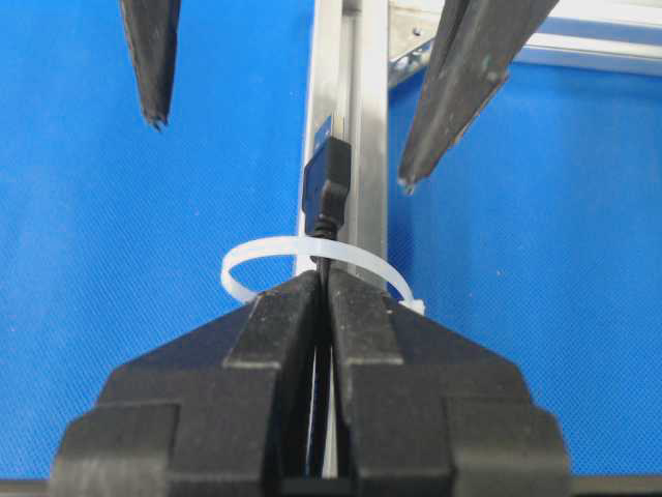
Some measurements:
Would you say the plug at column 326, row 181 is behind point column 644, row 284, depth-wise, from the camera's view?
No.
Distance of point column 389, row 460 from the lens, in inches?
3.0 inches.
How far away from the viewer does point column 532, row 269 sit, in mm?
251 millimetres.
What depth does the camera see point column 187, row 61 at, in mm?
285 millimetres.
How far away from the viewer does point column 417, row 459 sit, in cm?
7.7 centimetres.
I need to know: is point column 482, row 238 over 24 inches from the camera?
No.
